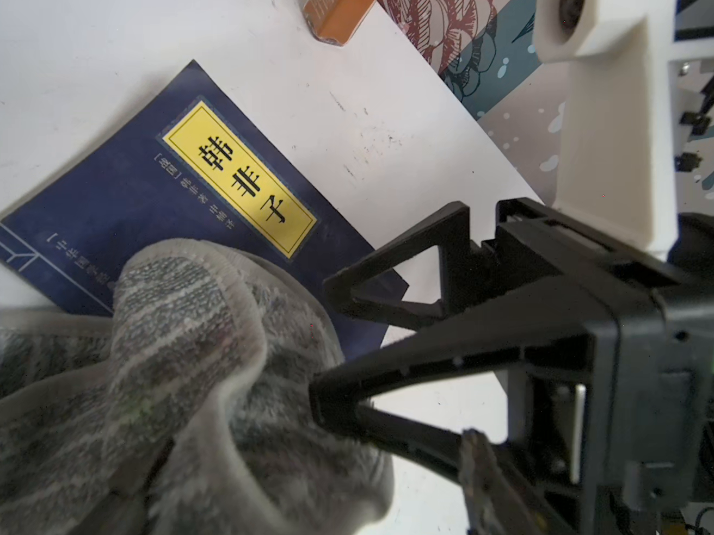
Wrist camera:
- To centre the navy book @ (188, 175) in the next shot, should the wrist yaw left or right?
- left
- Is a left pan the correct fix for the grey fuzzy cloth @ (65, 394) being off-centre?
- yes
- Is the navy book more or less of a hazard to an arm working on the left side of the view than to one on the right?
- more
